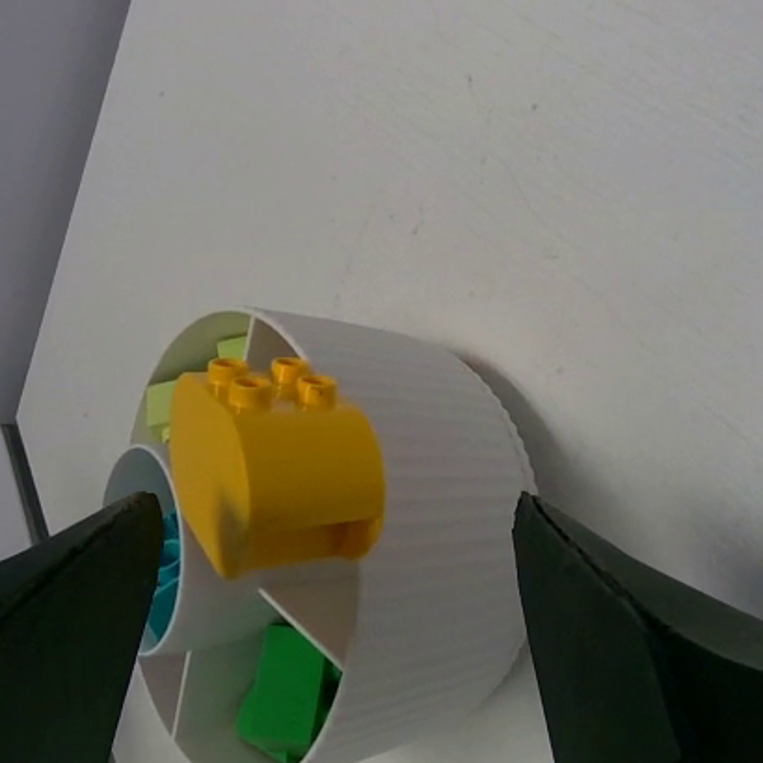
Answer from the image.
**Question:** Do I correct left or right to get aligned with the green lego located at (287, 704)?
**Answer:** left

